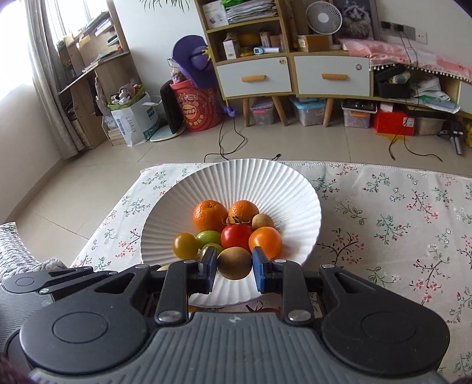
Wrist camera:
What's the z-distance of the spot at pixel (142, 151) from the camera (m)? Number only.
1.35
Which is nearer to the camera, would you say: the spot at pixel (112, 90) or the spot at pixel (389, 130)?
spot at pixel (389, 130)
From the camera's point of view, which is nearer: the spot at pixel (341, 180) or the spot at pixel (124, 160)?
spot at pixel (341, 180)
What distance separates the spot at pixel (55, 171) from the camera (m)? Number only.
1.64
